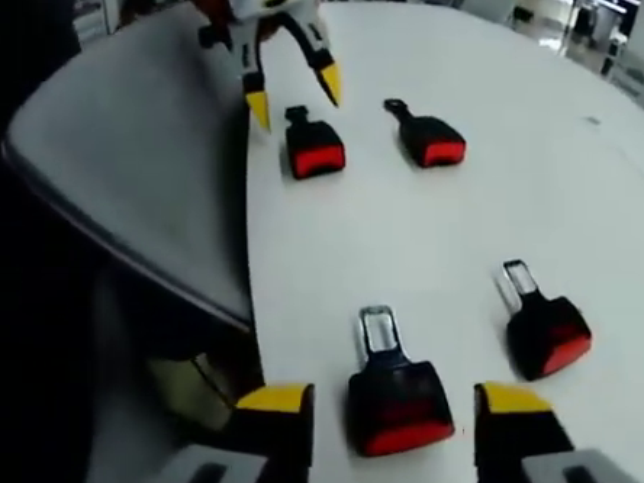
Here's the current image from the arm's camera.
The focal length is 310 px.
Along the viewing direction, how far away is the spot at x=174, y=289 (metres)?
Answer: 0.164 m or so.
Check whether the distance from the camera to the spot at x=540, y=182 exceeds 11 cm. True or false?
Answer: true
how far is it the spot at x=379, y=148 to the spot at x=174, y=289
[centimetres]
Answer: They're about 23.9 cm apart.
